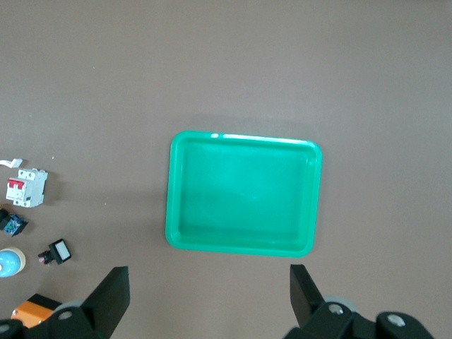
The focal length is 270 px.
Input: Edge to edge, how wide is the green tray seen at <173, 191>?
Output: Approx. 0.34 metres.
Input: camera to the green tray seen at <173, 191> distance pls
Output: Approx. 0.61 metres.
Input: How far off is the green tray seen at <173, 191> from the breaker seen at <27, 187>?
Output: Approx. 0.30 metres.
